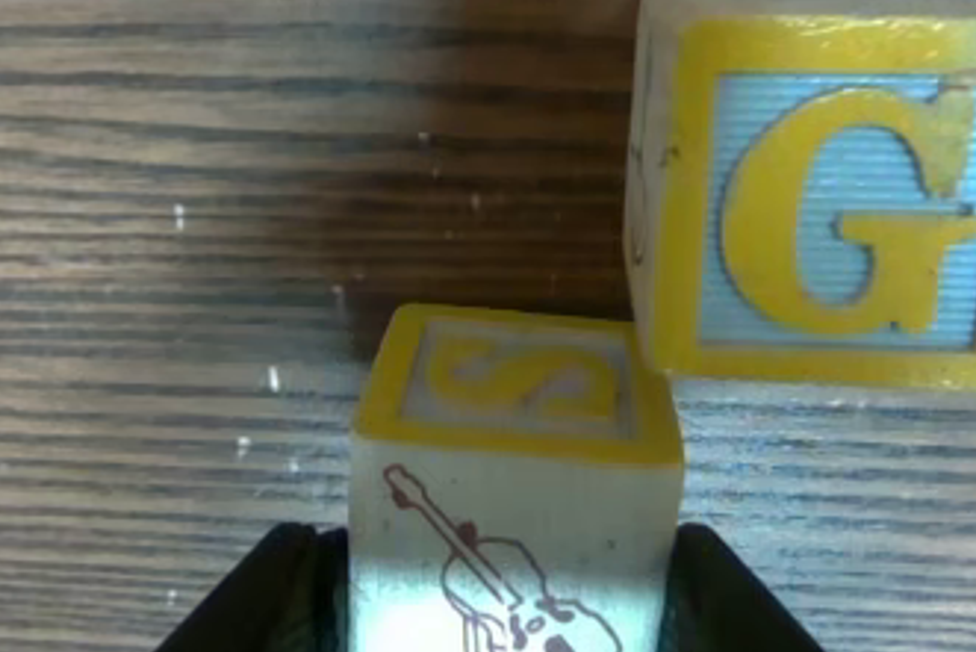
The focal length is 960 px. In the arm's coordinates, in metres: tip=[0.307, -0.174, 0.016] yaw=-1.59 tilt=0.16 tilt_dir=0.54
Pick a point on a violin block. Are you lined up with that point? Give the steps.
Violin block: at (514, 485)
Going straight down, the gripper lands at: (461, 580)
Gap right in the image ≈ 0.005 m
Gap up in the image ≈ 0.015 m
Image right, in the arm's axes = (cos(yaw), sin(yaw)) = (cos(-1.59), sin(-1.59)) = (-0.019, -1.000)
Image up, in the arm's axes = (-sin(yaw), cos(yaw)) = (1.000, -0.019)
Move = gap right · image right + gap up · image up = 0.005 · (-0.019, -1.000) + 0.015 · (1.000, -0.019) = (0.015, -0.005) m
New position = tip + move = (0.307, -0.174) + (0.015, -0.005) = (0.322, -0.179) m
Length of the move = √(0.015² + (-0.005)²) = 0.016 m
Lined up (within 0.02 m)? 0.016 < 0.02, so yes
